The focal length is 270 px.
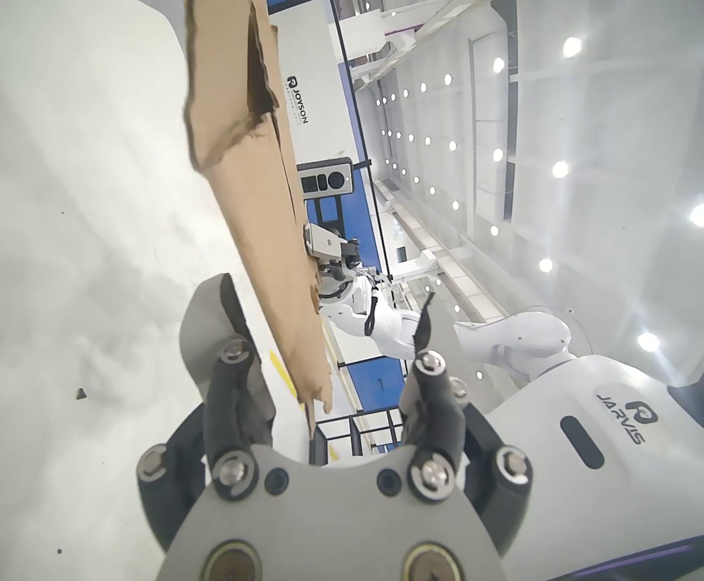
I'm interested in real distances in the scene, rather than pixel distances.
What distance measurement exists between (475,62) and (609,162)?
9.670 feet

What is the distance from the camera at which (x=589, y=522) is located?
276 mm

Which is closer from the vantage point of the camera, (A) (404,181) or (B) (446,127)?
(B) (446,127)

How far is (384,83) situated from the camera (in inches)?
262.68

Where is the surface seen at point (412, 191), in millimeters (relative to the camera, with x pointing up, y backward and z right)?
(2816, -7673, 1734)

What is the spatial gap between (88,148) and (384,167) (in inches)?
326.32

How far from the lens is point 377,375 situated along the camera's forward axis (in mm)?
3885

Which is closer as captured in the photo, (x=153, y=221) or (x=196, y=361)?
(x=196, y=361)

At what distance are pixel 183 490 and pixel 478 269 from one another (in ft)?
21.773

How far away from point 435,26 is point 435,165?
2732 mm

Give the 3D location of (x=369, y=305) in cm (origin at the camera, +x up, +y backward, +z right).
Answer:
(-2.1, -37.6, 2.5)

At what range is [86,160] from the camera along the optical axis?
0.210 m

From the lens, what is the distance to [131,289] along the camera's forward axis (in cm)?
23.4

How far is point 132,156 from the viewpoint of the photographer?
270mm

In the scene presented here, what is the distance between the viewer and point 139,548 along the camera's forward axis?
17.0 centimetres

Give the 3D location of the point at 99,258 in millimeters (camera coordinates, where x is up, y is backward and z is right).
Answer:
(28, -206, -217)

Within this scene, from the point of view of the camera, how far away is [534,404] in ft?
1.310

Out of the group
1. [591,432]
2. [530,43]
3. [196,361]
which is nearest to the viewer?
[196,361]

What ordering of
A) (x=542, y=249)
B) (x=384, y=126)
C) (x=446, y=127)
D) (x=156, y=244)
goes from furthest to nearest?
1. (x=384, y=126)
2. (x=446, y=127)
3. (x=542, y=249)
4. (x=156, y=244)

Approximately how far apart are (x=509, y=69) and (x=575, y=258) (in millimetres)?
3129

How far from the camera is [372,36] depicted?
3.990 m

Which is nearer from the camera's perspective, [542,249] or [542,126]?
[542,126]

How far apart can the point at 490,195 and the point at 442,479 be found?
6264mm
